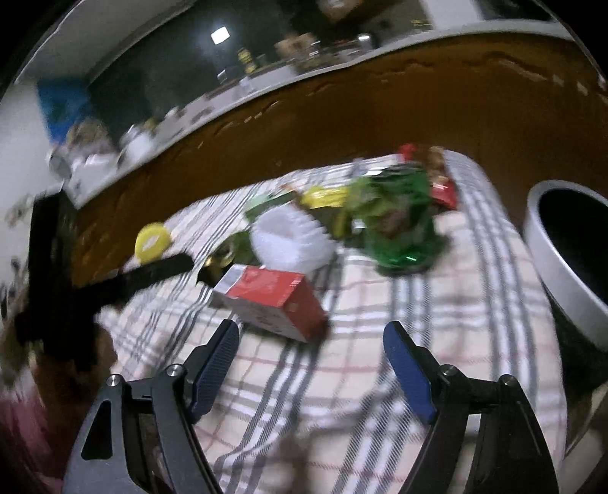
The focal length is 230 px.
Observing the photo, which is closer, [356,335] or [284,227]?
[356,335]

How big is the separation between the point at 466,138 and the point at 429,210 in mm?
692

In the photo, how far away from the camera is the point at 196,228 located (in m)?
0.46

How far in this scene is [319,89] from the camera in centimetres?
104.5

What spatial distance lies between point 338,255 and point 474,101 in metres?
0.69

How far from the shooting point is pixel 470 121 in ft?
1.66

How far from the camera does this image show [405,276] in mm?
171

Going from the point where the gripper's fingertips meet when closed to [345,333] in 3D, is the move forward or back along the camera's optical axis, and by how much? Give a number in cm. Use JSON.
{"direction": "forward", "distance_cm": 2.6}

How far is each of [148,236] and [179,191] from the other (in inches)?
38.19

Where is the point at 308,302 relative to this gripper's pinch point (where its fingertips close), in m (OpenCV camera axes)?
(-0.001, -0.010, 0.025)

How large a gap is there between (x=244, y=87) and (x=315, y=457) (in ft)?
5.96

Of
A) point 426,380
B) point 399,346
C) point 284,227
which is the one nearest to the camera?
point 426,380

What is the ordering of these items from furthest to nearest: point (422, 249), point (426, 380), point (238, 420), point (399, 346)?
point (422, 249) → point (238, 420) → point (399, 346) → point (426, 380)

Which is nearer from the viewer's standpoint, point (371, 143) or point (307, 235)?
point (307, 235)

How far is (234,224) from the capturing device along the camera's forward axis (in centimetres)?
38.5

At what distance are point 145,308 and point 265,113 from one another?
117.4 centimetres

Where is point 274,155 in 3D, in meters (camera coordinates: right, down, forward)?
(-0.194, -0.607, 1.240)

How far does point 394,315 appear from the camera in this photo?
150mm

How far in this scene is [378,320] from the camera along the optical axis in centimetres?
15.3

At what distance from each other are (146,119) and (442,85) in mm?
2172

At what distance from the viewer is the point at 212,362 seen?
0.08 metres

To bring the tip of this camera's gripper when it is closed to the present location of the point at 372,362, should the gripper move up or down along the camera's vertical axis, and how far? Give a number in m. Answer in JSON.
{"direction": "down", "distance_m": 0.025}

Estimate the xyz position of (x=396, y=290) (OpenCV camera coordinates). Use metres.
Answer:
(0.065, 0.021, 0.165)

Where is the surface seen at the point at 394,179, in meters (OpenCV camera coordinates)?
(0.063, -0.061, 0.157)

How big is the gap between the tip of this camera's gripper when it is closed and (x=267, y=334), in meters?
0.07

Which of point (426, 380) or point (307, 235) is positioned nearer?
point (426, 380)

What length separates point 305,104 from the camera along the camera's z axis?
1.09 meters
